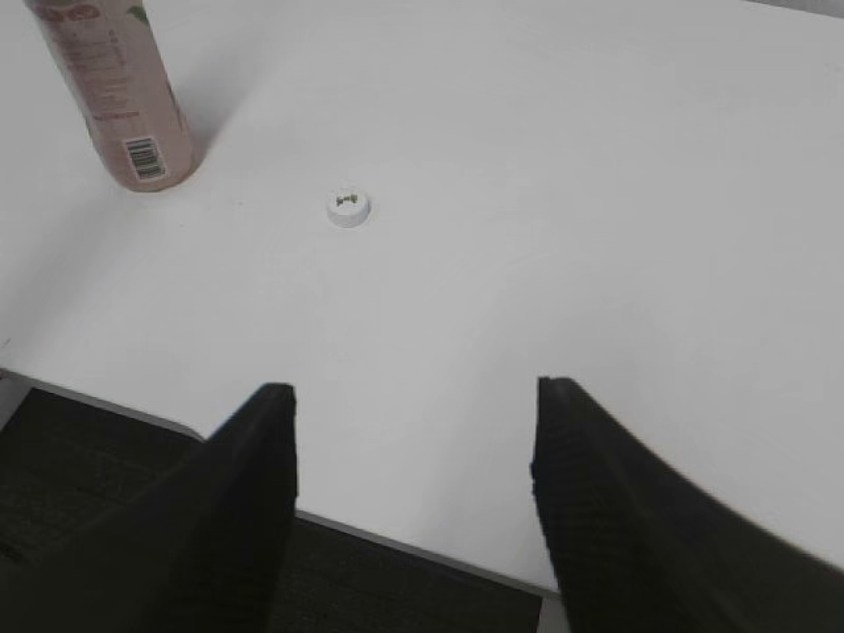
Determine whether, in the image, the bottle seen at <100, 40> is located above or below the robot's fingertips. above
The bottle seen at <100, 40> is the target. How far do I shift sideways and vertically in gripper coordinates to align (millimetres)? left by 184, then up by 49
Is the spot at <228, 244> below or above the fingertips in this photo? above
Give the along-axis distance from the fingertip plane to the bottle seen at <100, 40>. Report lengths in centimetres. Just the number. 32.4
